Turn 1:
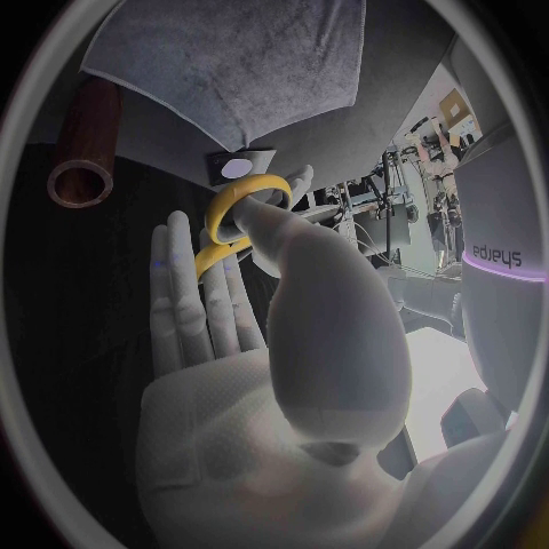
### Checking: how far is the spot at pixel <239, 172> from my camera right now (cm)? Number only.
39.4

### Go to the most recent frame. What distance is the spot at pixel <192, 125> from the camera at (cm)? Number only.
19.8

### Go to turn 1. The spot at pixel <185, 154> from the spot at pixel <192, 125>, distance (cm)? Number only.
7.4

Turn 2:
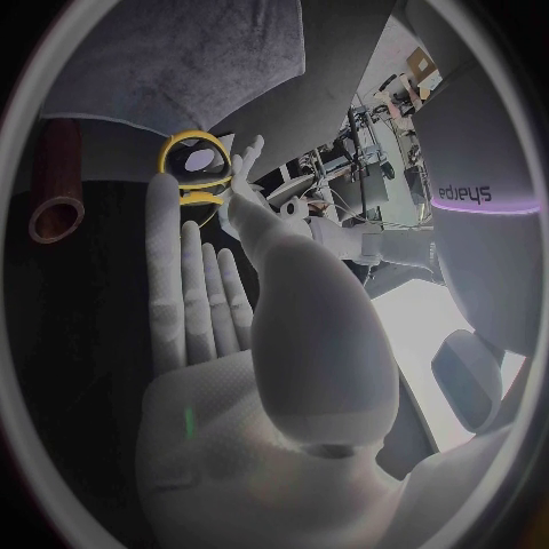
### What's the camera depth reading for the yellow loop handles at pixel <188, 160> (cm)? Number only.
32.2

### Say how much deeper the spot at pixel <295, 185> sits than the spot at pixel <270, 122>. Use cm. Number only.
121.6

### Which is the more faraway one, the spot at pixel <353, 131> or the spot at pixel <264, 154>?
spot at pixel <353, 131>

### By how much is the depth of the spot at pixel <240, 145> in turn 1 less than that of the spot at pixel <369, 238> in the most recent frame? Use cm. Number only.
10.5

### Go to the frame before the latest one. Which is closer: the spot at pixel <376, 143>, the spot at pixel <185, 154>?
spot at pixel <185, 154>

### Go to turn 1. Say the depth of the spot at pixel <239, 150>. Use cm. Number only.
30.9

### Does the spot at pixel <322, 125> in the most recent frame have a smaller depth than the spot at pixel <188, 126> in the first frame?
Nope

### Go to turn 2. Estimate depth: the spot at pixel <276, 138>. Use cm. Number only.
42.9

